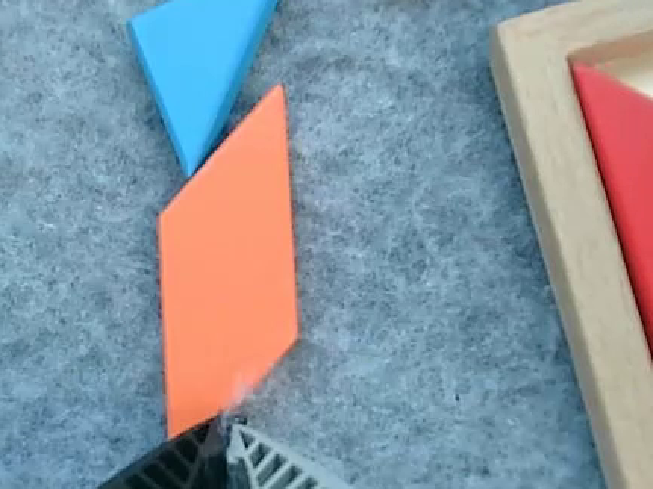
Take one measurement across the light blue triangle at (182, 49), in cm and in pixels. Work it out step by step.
True size ≈ 2.5 cm
Edge pixels: (126, 25), (245, 76)
Size in the image = √((245 - 126)² + (76 - 25)²) = 129 px
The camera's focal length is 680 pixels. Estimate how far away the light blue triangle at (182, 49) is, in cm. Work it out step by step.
Depth = focal length · true size / size in the image = 680 · 2.5 / 129 = 13.2 cm
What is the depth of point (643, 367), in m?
0.12
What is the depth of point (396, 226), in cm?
13.1
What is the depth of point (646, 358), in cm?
11.6
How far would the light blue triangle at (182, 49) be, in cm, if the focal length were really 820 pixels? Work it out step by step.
Depth = focal length · true size / size in the image = 820 · 2.5 / 129 = 15.9 cm
